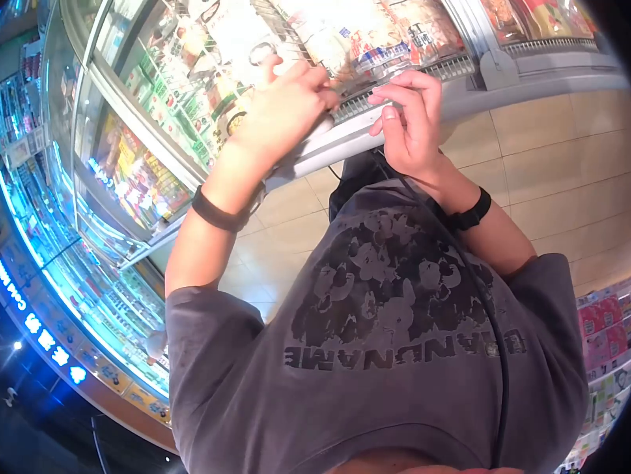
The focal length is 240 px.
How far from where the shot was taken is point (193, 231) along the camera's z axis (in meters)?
0.270

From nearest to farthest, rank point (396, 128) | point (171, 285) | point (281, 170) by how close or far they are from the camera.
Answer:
point (396, 128), point (171, 285), point (281, 170)

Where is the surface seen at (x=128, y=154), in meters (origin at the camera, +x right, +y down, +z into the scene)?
(-1.075, -0.490, 1.040)

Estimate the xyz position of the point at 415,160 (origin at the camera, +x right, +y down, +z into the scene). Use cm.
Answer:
(11.6, -8.7, 25.2)

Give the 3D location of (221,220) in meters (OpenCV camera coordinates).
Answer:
(-0.111, -0.020, 0.272)

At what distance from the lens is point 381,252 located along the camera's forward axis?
12.85 inches

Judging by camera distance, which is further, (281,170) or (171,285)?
(281,170)

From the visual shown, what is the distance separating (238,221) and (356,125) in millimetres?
225

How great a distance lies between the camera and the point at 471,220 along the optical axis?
0.276 m

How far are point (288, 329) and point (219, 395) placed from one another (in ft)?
0.340

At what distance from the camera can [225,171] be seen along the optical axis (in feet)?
0.846

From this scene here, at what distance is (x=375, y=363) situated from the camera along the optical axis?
0.606 feet

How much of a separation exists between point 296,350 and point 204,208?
0.190m

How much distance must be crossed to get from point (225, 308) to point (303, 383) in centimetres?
15.1

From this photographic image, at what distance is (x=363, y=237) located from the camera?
0.342 metres

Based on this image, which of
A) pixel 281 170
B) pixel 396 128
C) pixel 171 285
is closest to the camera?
pixel 396 128

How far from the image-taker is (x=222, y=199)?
0.266 metres

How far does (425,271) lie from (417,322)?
7.6 centimetres

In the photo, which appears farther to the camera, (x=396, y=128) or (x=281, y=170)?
(x=281, y=170)

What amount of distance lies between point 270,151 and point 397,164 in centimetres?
14.9

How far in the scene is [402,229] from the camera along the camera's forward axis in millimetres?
376

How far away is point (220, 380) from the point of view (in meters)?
0.204
